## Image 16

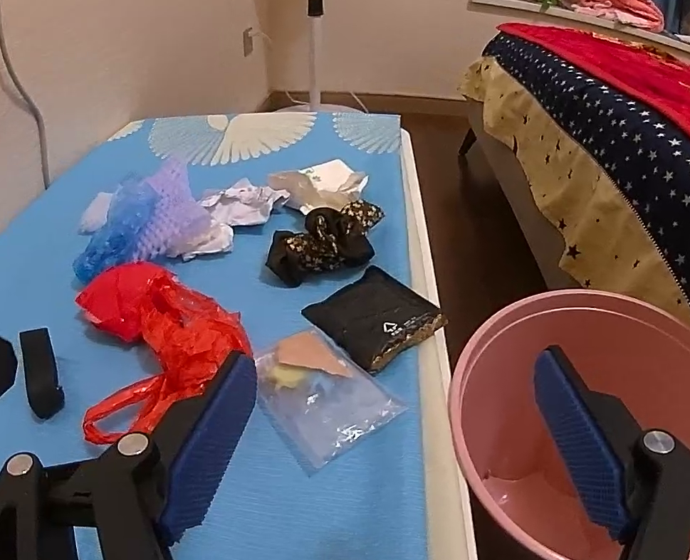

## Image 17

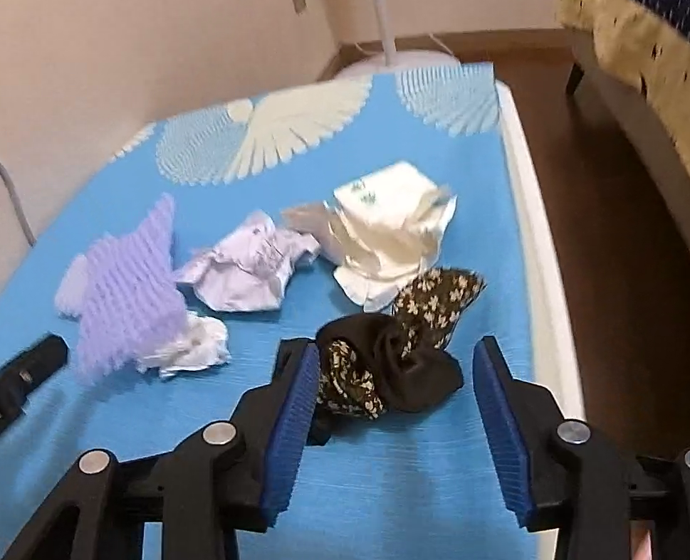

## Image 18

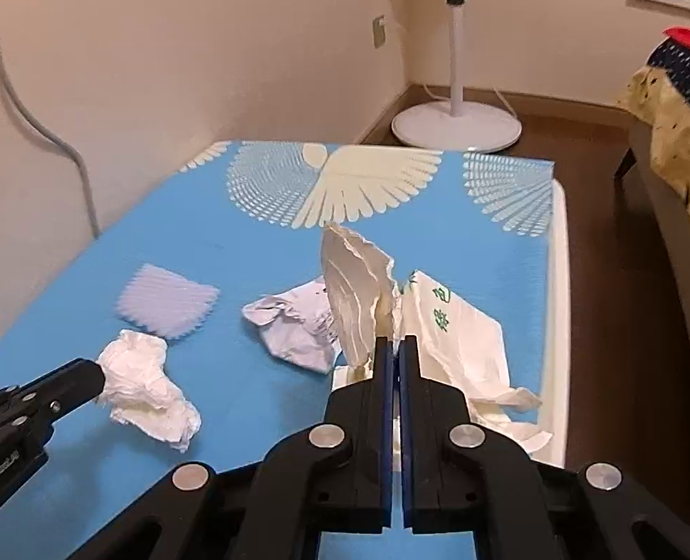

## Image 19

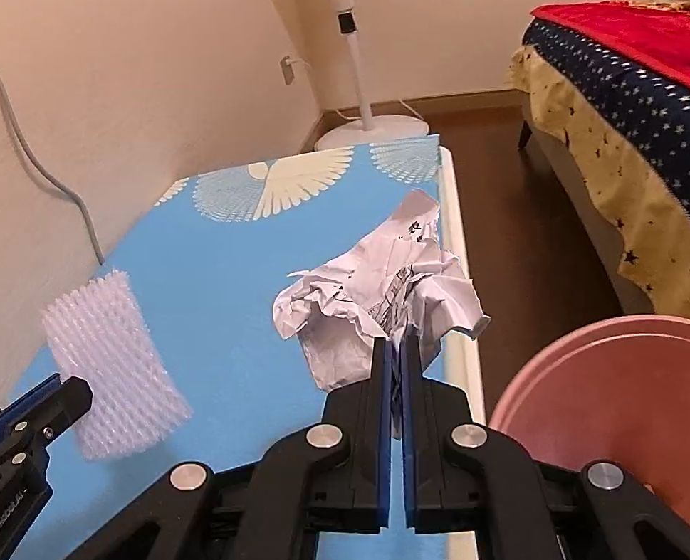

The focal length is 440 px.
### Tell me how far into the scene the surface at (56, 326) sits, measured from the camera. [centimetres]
19.5

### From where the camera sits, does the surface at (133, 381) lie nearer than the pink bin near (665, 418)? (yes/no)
yes

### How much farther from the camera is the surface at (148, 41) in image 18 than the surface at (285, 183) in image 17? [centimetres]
8.6

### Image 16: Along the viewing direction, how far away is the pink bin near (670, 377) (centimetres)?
30.0

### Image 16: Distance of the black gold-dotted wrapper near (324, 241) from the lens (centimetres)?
33.7

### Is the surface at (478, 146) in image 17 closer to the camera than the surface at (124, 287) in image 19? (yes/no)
no

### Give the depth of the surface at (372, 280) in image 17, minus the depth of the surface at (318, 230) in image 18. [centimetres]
-18.0

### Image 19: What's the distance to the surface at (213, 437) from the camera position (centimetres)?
31.0

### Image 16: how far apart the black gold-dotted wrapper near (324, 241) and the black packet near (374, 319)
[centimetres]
7.5

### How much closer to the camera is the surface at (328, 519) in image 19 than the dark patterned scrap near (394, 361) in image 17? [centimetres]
9.4

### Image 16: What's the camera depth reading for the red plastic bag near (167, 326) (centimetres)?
27.5

